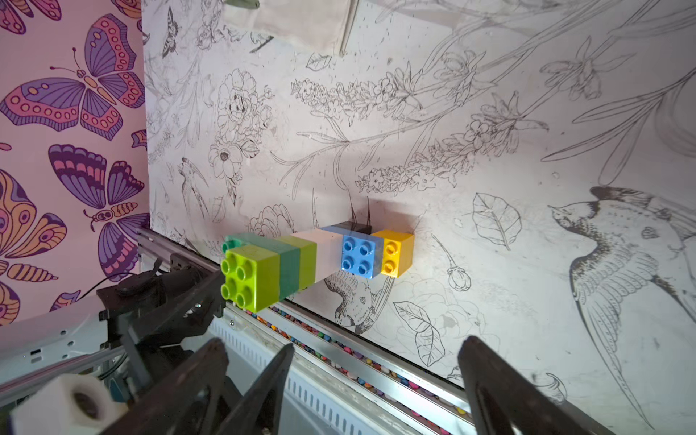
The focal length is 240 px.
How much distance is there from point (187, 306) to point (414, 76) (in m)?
0.287

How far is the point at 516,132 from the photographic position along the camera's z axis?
195mm

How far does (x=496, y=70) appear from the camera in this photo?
19.9 centimetres

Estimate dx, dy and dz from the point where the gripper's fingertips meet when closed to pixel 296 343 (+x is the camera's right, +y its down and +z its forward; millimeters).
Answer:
(-67, 129, 265)

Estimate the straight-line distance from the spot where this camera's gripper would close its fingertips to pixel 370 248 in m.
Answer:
0.121

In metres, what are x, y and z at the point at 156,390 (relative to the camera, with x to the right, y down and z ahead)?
(-0.052, 0.047, 0.069)

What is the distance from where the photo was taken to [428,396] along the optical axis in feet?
0.838

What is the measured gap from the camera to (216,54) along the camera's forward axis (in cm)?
40.6

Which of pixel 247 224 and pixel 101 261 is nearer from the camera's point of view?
pixel 247 224

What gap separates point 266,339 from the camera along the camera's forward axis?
1.278 ft

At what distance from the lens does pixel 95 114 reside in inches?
22.30

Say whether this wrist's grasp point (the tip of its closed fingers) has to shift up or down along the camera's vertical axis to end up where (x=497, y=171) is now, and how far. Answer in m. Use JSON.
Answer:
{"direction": "up", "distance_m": 0.083}

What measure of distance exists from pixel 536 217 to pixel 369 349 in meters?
0.213

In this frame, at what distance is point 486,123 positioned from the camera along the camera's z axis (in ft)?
0.676

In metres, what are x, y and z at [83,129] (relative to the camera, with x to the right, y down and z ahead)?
(-0.588, -0.175, 0.554)

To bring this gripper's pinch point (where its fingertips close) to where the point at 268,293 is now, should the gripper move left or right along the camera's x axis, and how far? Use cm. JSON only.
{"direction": "left", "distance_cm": 5.0}

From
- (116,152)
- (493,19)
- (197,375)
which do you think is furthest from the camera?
(116,152)

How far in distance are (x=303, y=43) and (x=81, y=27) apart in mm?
598

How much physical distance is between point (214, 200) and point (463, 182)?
0.411 meters

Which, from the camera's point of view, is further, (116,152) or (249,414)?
(116,152)

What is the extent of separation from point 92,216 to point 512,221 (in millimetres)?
837

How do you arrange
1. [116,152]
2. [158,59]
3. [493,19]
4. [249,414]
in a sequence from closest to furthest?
1. [249,414]
2. [493,19]
3. [158,59]
4. [116,152]

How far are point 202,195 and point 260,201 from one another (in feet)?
0.552

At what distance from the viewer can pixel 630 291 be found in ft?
0.551

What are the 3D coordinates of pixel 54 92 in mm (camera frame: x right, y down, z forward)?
(-604, -234, 512)

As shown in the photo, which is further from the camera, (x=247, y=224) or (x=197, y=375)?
(x=247, y=224)

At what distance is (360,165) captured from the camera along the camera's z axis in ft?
0.903
